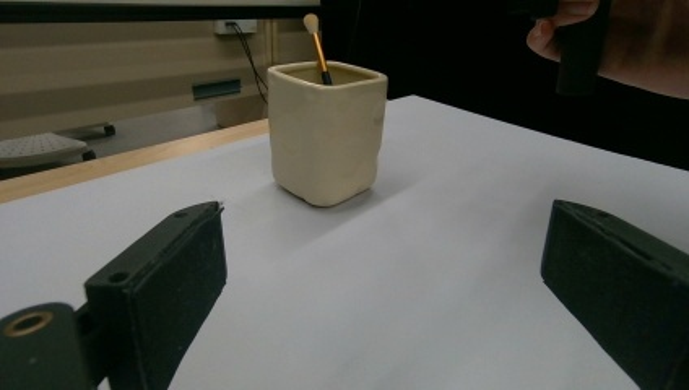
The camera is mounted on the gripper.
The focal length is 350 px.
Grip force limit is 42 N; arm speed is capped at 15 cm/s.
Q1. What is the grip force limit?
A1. The grip force limit is 42 N.

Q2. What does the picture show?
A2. A brush with an orange handle stands in a cream-coloured cup on a white surface, with dark gripper jaws on either side and part of a hand at the upper right.

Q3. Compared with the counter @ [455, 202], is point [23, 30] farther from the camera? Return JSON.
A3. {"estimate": true}

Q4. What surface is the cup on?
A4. It is on a table with a smooth white covering.

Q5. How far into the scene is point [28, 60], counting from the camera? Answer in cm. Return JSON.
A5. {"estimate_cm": 104.0}

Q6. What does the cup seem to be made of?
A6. It seems to be made of glazed ceramic.

